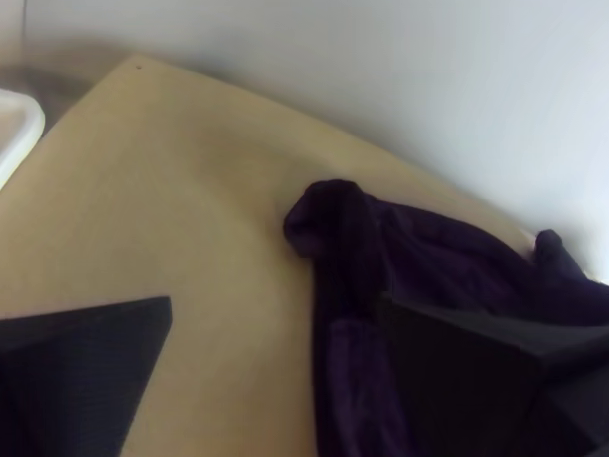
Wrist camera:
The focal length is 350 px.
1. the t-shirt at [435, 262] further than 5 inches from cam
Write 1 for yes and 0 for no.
1
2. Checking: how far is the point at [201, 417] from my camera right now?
approximately 19.1 centimetres
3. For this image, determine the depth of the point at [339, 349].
approximately 24.5 centimetres
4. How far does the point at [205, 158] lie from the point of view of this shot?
approximately 31.1 centimetres
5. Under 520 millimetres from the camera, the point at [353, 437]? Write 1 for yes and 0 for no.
1
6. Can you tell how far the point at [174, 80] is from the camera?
approximately 36.1 centimetres
